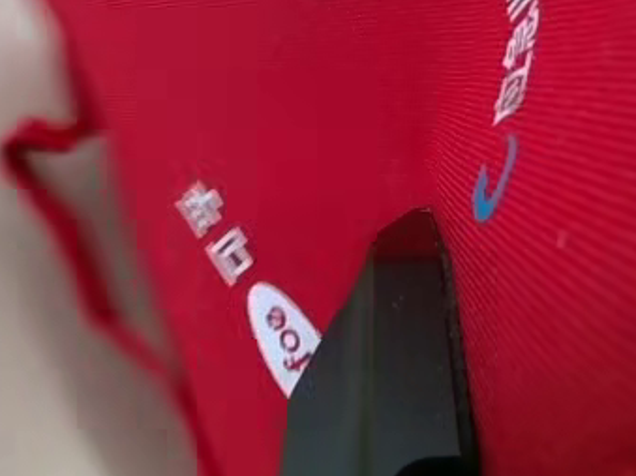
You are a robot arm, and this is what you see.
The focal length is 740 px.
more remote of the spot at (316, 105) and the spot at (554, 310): the spot at (316, 105)
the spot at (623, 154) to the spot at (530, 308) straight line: 0.6 inches
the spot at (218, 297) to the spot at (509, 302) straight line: 3.5 inches
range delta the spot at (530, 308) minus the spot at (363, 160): -1.8 inches
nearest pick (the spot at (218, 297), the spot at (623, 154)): the spot at (623, 154)
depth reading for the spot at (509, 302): 2.6 inches
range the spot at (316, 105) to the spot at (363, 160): 0.5 inches
